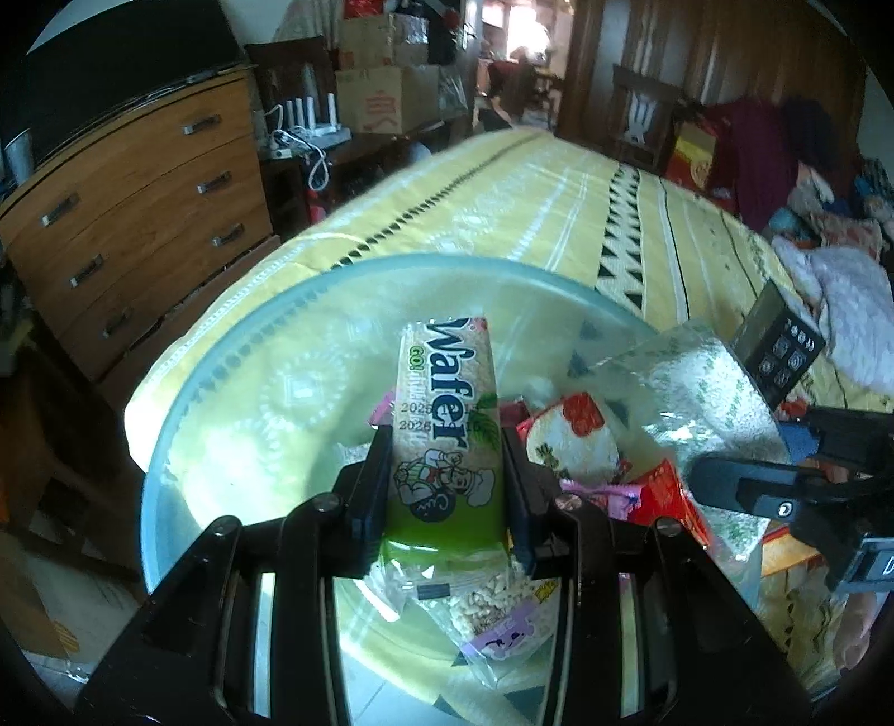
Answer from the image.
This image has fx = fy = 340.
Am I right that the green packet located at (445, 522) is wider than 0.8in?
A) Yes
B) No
A
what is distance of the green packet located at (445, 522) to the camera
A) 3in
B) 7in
A
